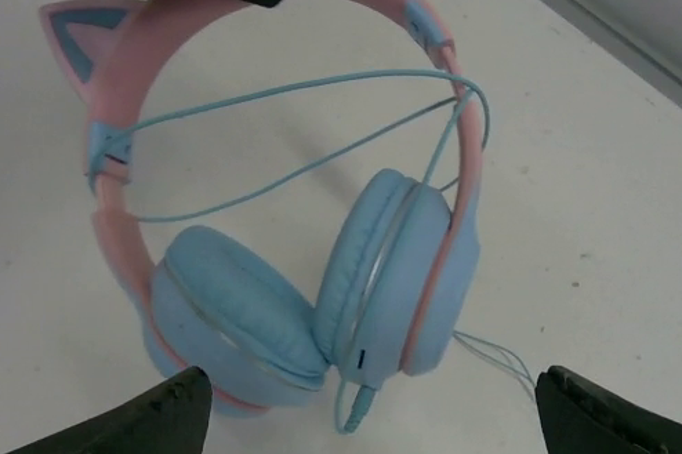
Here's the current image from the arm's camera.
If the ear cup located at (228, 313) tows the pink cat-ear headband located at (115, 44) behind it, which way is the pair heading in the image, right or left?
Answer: right
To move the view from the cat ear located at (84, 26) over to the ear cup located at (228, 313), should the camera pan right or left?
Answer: right
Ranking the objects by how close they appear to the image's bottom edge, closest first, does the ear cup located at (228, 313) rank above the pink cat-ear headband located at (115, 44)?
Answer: yes
